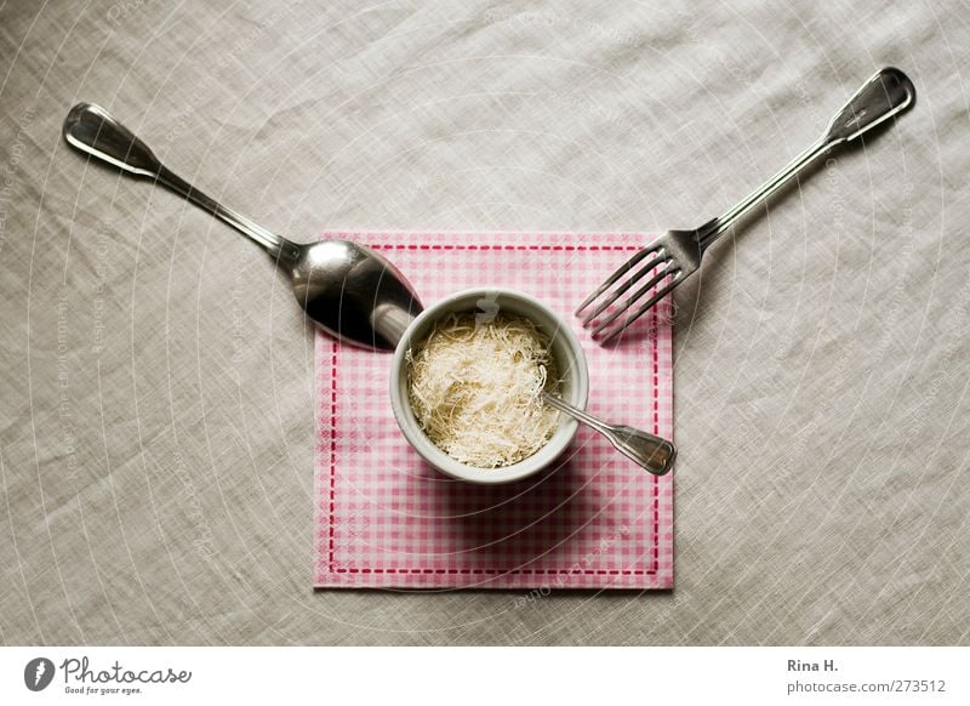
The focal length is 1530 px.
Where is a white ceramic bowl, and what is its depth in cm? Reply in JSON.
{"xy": [563, 359], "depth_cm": 68.8}
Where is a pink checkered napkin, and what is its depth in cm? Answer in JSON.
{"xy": [496, 519], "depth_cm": 71.6}
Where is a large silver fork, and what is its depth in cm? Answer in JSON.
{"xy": [697, 242], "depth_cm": 72.0}
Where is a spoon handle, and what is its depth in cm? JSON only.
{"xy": [146, 164], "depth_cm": 72.8}
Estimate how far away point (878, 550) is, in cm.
72.5
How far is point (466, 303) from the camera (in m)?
0.686
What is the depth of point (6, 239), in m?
0.729
